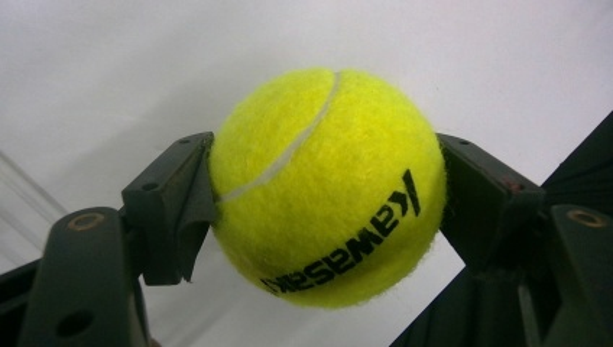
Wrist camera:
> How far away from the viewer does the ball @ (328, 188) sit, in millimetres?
60
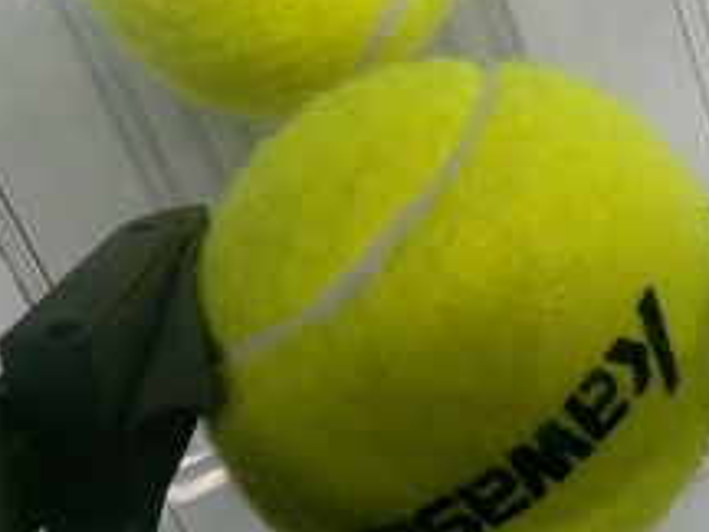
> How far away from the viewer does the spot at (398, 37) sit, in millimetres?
113
